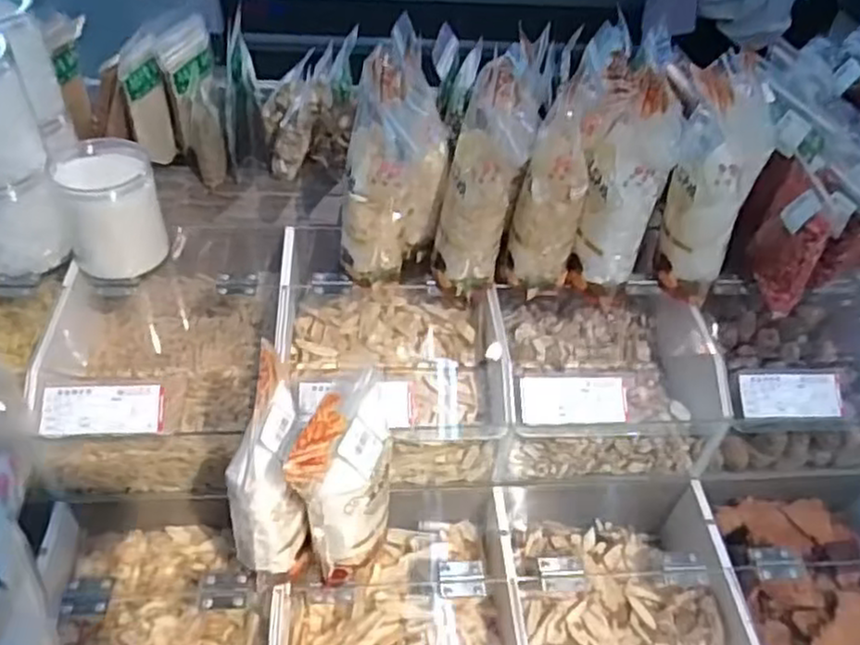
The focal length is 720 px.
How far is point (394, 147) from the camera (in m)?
0.595
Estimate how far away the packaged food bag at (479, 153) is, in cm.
63.3
